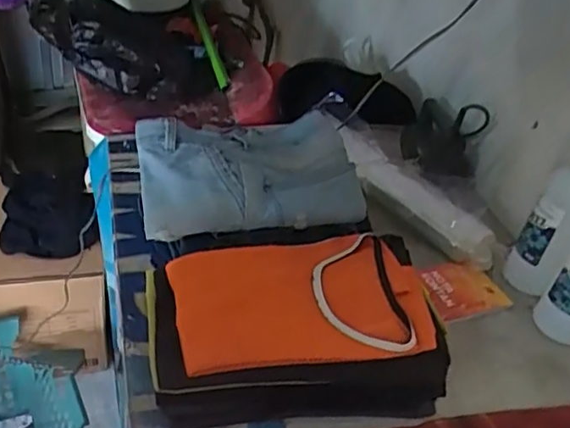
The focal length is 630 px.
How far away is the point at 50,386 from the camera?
1.449 meters

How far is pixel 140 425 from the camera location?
0.704m

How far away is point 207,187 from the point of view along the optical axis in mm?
807

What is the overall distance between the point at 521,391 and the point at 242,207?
0.430 metres

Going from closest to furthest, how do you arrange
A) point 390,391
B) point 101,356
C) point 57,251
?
point 390,391, point 57,251, point 101,356

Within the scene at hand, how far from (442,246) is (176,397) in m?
0.520

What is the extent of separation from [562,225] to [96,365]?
4.217ft

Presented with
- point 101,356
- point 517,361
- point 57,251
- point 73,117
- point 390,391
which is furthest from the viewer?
point 73,117

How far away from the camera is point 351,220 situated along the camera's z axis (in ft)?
2.831

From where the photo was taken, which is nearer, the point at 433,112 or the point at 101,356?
the point at 433,112

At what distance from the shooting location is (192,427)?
2.275 ft

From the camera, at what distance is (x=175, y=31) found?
4.606 ft

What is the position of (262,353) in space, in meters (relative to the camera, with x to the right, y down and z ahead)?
(-0.024, 0.150, 0.665)

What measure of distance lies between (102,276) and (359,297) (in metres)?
0.874

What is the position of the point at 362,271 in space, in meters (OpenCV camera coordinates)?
(0.095, 0.072, 0.786)

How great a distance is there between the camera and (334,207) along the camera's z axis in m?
0.852

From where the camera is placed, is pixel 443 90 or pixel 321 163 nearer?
pixel 321 163

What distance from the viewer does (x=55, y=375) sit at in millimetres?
1427

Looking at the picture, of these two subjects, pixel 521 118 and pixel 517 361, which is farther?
pixel 521 118

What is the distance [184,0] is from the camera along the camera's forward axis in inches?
64.51

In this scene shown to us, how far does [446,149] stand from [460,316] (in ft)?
1.142

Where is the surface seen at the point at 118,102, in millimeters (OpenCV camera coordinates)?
(-334, -223, 1253)

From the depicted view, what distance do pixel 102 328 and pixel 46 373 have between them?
0.192 m
